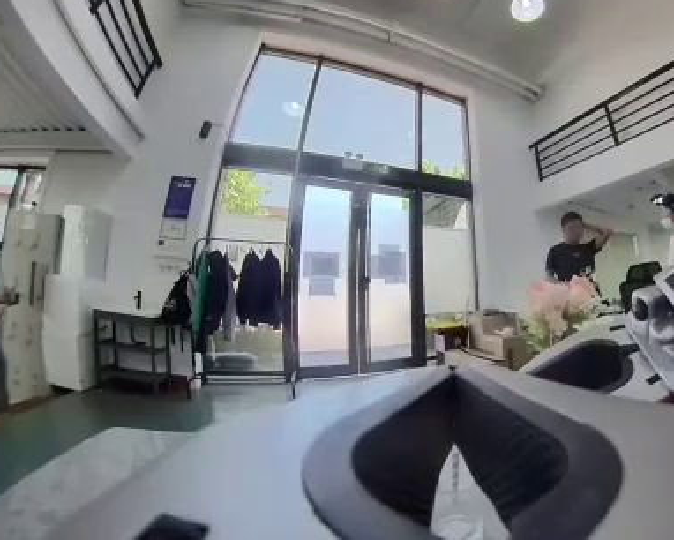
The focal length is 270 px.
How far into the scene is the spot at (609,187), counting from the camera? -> 240.3 centimetres
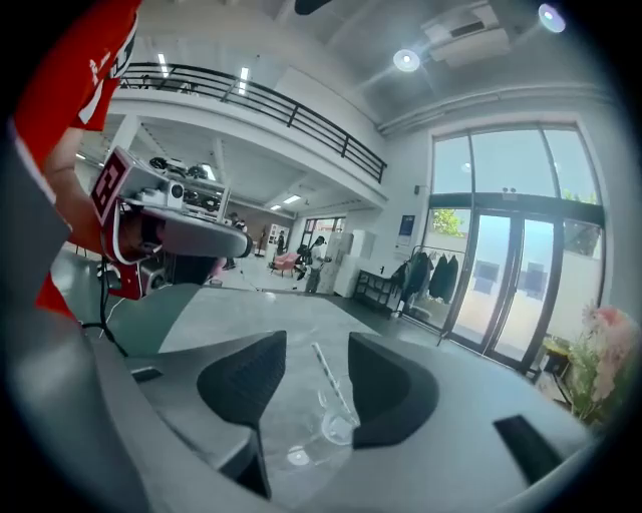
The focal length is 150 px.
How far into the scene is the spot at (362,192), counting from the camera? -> 315.4 centimetres
